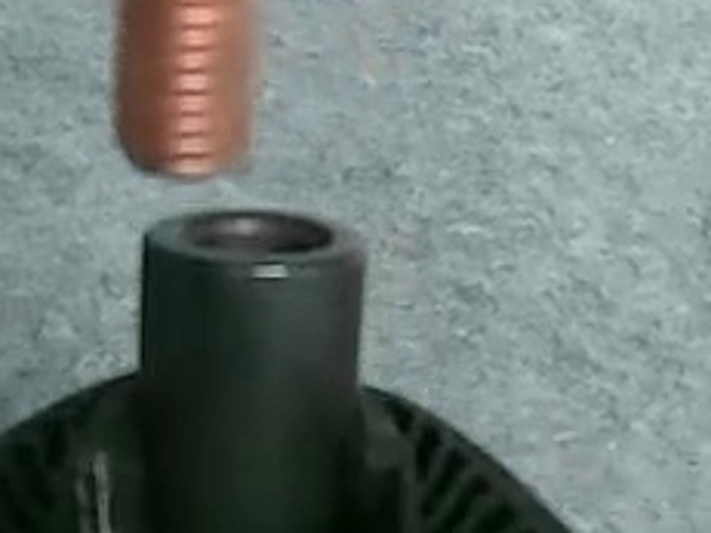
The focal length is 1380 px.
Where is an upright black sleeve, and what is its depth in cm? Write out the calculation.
Position in the image: (253, 402)
Endpoints: (137, 438), (368, 449)
Apparent size = sqrt((368 - 137)^2 + (449 - 438)^2) = 231 px
Real size: about 2.0 cm
Distance from the camera = focal length * real size / apparent size = 1380 * 2.0 / 231 = 11.9 cm
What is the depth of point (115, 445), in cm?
11.8
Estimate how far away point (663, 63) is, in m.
0.390
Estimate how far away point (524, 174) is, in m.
0.336
